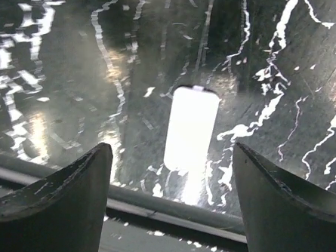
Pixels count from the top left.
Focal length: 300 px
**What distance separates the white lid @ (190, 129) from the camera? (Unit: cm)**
Approximately 19.5 cm.

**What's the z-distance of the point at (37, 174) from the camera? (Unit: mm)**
Approximately 254 mm.

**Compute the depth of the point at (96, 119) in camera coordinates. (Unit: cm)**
Approximately 20.7 cm.

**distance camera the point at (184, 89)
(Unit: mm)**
Approximately 180 mm.

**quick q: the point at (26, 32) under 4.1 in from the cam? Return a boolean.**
False

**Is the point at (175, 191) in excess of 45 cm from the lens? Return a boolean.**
False

